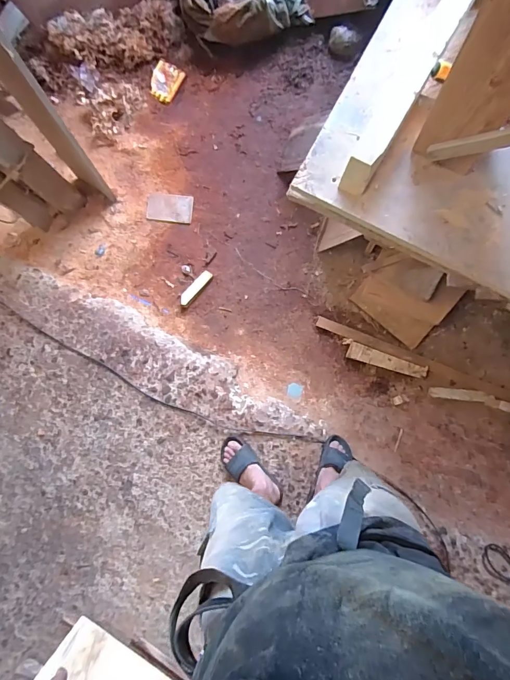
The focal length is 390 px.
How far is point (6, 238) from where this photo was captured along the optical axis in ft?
4.79

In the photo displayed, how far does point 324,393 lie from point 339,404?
0.07 metres

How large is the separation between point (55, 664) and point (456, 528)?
1273 mm

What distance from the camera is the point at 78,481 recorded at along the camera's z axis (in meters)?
1.32

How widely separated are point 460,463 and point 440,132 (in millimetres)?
1110

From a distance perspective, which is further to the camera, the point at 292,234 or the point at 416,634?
the point at 292,234

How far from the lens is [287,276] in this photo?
150.0 cm

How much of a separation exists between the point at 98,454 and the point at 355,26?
5.816 feet

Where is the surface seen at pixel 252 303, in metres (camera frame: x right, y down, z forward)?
(-0.011, -0.140, 1.500)

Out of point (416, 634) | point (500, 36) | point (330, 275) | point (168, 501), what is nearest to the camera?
point (416, 634)

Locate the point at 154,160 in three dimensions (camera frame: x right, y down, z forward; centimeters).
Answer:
(-40.2, -72.2, 155.0)

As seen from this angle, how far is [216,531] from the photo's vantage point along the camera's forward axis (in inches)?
26.29

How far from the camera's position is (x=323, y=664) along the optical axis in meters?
0.28

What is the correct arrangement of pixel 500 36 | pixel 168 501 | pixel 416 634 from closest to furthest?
pixel 416 634, pixel 500 36, pixel 168 501

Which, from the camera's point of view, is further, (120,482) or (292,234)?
(292,234)

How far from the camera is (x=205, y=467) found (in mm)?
1308

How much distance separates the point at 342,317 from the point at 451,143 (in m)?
0.89

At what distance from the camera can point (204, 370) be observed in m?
1.35

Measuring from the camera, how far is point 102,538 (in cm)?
130.3

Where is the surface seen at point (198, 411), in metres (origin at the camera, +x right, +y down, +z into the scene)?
(-0.194, 0.246, 1.327)

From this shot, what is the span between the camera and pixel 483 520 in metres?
1.27

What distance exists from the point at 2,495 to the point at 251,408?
2.991ft

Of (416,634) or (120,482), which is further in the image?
(120,482)
